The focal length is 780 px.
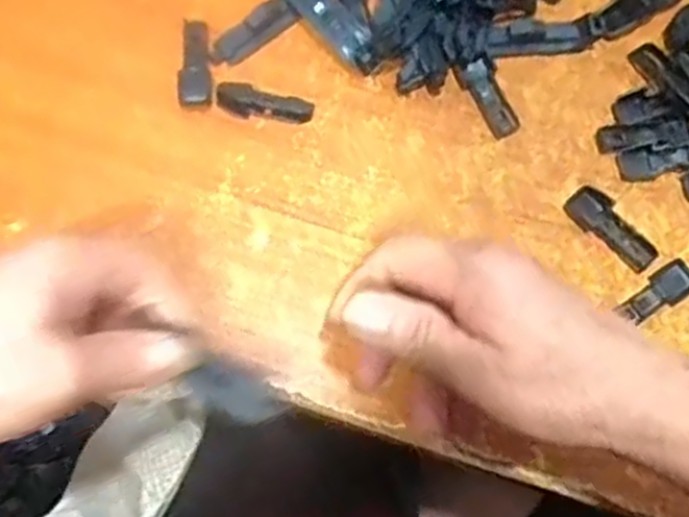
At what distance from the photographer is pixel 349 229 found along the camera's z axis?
15.74 inches

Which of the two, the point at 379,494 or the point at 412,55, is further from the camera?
the point at 379,494

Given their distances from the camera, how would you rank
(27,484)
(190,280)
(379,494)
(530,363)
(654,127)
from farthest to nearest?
(27,484)
(379,494)
(654,127)
(190,280)
(530,363)

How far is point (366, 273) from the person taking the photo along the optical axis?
32.5 centimetres

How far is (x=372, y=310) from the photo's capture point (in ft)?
0.968

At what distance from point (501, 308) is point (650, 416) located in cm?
6.0

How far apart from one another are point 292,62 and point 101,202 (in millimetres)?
128

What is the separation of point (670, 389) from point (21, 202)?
309 millimetres

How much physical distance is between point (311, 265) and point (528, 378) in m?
0.148

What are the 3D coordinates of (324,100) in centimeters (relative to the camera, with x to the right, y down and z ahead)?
(-1.1, -8.5, 42.1)

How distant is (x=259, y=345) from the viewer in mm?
378

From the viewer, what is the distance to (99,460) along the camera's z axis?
496mm

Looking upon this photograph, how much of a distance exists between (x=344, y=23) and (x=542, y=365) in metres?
0.232

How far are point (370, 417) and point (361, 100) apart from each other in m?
0.169

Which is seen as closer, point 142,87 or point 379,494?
point 142,87

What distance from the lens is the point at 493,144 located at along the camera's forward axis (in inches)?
16.48

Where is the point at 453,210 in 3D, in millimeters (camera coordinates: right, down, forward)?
(56, -25, 407)

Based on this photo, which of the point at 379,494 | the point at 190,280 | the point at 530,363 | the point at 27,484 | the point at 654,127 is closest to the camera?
the point at 530,363

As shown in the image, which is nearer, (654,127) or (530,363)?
(530,363)

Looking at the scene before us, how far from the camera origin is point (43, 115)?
403mm

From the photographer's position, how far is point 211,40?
426mm

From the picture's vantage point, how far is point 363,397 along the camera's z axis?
372 millimetres

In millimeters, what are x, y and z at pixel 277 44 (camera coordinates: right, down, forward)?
(-37, -118, 430)
